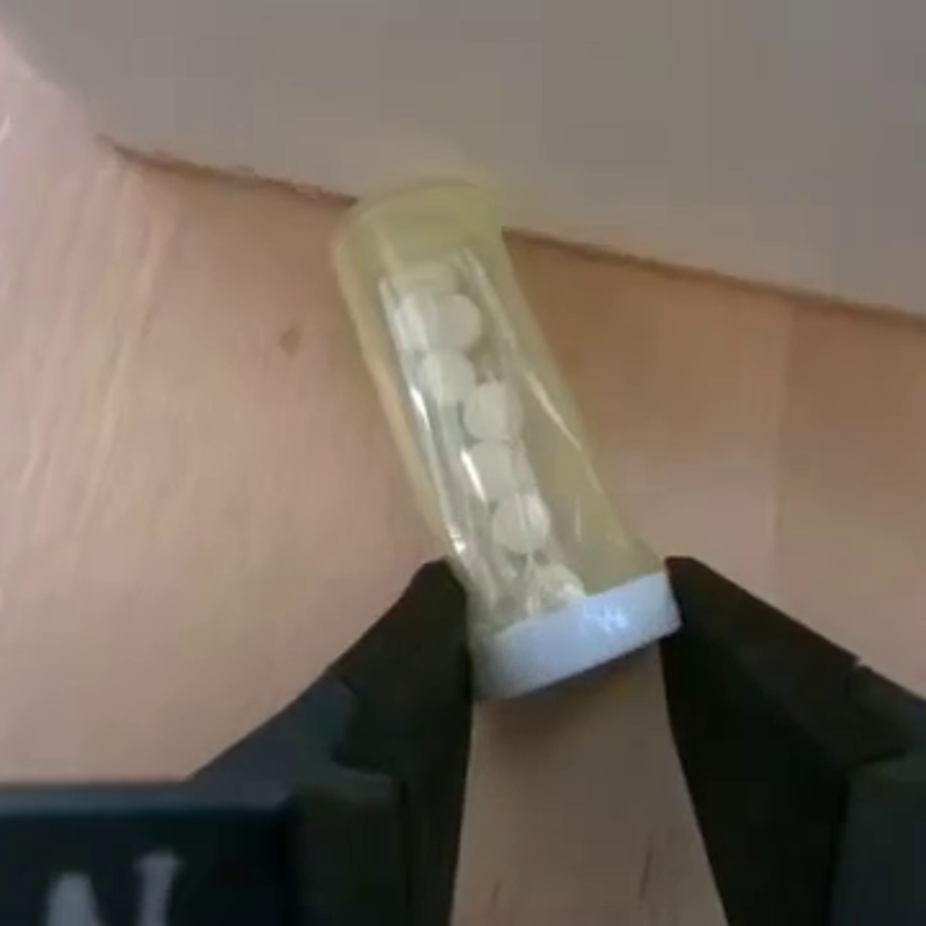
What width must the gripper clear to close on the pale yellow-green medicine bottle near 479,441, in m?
Something like 0.024 metres.
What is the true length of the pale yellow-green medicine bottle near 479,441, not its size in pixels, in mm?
I'd say 63 millimetres.
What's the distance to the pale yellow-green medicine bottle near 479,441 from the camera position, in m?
The pale yellow-green medicine bottle near 479,441 sits about 0.103 metres away.
